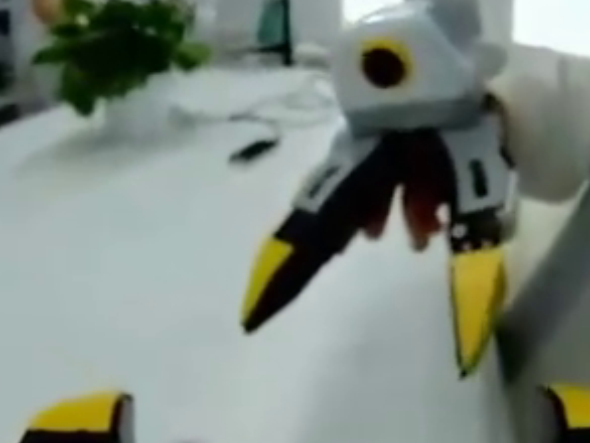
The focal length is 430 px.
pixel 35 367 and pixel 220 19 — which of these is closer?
pixel 35 367

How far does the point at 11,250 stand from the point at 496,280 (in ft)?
1.56

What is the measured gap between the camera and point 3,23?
2187 millimetres

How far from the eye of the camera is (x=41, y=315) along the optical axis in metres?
0.32

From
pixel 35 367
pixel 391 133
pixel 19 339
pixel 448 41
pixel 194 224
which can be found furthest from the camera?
pixel 194 224

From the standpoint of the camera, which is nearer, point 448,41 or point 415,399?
point 448,41

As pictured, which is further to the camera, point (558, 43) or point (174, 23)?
point (558, 43)

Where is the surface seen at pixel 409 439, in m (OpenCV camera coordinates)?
(0.064, 0.128, 0.219)

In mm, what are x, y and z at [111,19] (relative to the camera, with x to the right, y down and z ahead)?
(-344, -362, 672)

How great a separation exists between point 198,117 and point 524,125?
831mm

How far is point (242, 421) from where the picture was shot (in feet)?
0.77

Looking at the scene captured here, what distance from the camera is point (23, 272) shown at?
1.218 ft

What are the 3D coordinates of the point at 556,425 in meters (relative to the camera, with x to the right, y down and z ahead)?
(0.059, 0.048, 0.077)

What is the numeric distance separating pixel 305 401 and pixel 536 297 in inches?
7.31

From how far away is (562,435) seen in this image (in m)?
0.07

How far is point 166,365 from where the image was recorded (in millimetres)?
277

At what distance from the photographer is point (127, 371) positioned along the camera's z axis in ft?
0.88

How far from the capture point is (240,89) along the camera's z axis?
1.33 m

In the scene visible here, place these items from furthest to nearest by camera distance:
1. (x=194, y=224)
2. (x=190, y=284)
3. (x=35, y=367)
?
(x=194, y=224) → (x=190, y=284) → (x=35, y=367)

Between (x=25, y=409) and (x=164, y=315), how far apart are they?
13.8 centimetres

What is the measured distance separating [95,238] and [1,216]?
0.19m

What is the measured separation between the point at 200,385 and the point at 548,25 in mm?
5408

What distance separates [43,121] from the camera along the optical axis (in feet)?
3.38
